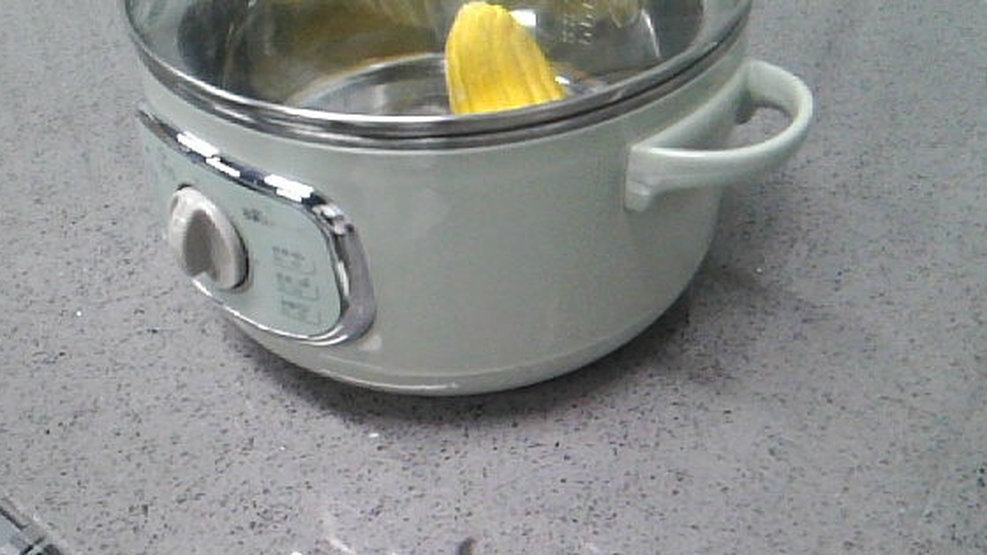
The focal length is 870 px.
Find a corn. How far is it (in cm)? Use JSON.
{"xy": [497, 69], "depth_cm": 37.4}
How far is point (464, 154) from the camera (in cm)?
26.7
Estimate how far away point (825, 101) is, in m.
0.515
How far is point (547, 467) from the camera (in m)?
0.350
